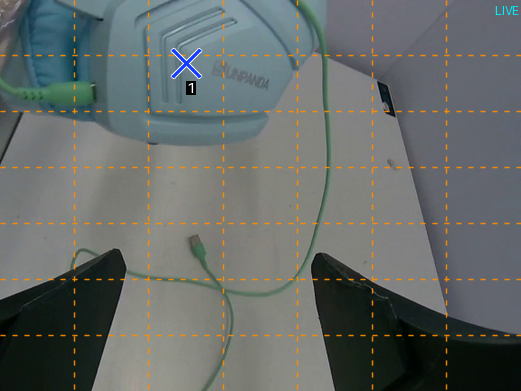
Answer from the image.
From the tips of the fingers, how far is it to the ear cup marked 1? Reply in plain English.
The distance separating the ear cup marked 1 from the fingertips is 88 mm.
